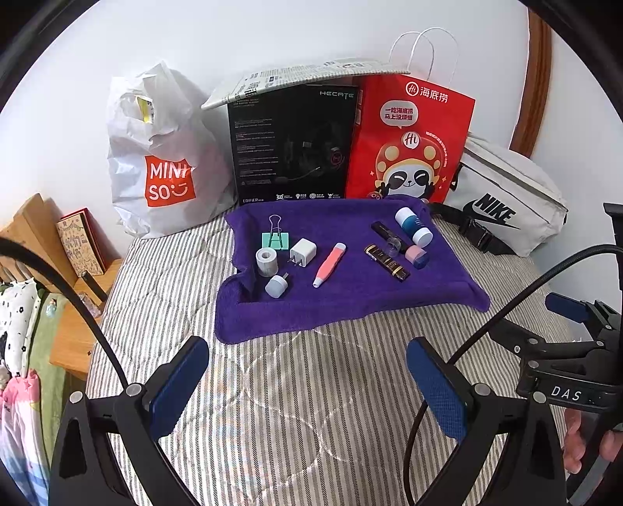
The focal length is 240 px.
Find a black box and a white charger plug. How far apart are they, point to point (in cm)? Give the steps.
Black box: pixel (292, 144), depth ≈ 36.4 cm
White charger plug: pixel (303, 252), depth ≈ 33.2 cm
Difference across the image ≈ 18.8 cm
Depth difference = 36.4 − 33.2 = 3.2 cm
Straight-line distance = √(difference across the image² + depth difference²) = √(18.8² + 3.2²) = 19.1 cm
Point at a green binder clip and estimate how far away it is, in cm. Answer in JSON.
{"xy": [275, 238], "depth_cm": 36.1}
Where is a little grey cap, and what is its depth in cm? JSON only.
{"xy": [277, 287], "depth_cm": 29.9}
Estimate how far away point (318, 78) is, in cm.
21.8
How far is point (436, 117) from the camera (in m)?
0.319
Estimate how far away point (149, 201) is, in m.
0.313
